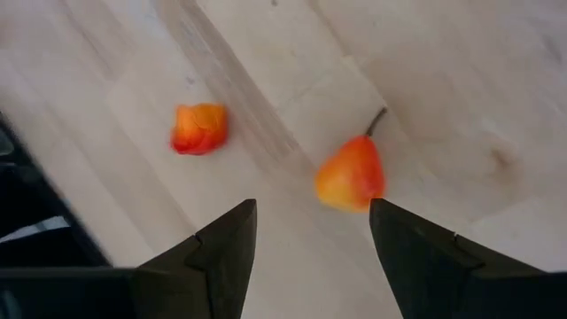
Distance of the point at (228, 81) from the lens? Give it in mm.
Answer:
154 mm
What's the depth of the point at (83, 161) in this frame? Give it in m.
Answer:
0.206 m
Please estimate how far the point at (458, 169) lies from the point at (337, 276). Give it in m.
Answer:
0.087 m
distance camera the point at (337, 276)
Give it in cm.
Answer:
16.5 cm
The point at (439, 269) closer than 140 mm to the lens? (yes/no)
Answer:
yes
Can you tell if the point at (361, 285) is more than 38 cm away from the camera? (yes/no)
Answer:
no
